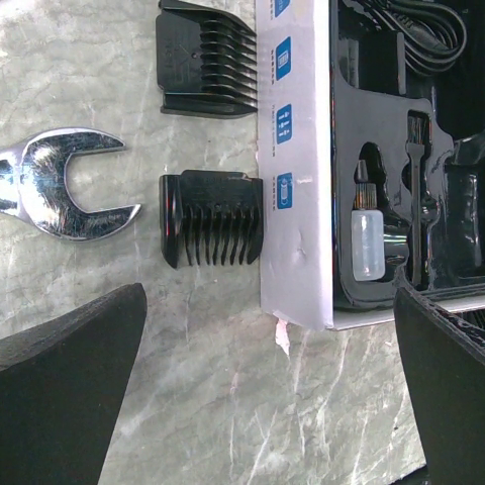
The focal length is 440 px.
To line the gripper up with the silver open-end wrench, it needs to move 0.101 m to the left.
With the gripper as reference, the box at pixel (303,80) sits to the right.
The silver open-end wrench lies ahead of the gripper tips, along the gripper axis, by 0.043 m.
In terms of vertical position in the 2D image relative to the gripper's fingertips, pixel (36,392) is further down.
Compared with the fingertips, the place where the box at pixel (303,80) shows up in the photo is higher.
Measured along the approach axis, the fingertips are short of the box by 0.085 m.
